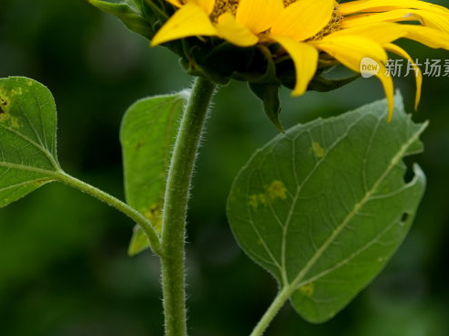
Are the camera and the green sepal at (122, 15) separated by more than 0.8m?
no
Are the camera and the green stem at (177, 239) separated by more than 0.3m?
yes
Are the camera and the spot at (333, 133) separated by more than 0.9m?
no
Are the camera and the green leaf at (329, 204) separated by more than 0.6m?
no
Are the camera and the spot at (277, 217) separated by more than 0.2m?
yes
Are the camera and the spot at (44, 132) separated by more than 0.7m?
no
